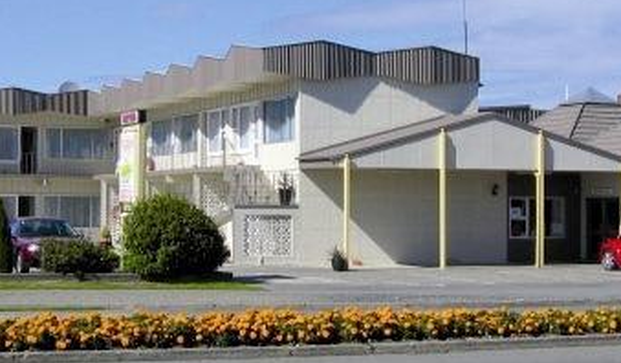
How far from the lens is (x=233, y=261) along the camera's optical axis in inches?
1468

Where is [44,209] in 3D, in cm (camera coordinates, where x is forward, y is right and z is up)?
(5561, -1185, -127)

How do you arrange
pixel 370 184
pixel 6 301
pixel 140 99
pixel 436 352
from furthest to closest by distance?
1. pixel 140 99
2. pixel 370 184
3. pixel 6 301
4. pixel 436 352

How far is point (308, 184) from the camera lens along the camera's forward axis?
122 ft

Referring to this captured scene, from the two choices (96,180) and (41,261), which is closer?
(41,261)

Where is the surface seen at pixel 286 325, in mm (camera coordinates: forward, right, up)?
(15487, -295, -1776)

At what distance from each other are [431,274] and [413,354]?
19.0 m

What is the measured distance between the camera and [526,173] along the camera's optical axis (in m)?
39.7

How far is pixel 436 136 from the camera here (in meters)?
36.4

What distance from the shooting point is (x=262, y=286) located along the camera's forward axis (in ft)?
92.1

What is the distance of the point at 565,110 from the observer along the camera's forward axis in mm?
48176

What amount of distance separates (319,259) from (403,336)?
2114cm

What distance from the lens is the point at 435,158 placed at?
36266 mm

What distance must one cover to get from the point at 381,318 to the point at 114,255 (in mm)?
13867

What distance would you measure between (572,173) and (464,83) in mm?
4647

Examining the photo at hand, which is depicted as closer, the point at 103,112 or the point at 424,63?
the point at 424,63

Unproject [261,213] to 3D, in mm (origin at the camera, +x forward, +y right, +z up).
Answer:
(37190, -1471, -952)

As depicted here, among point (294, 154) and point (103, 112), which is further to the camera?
point (103, 112)

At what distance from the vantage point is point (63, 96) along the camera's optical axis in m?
55.8

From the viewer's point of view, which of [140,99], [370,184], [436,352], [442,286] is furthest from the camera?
[140,99]

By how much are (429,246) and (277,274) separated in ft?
24.8

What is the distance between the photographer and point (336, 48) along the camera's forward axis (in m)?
38.1

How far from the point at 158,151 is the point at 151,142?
95 centimetres
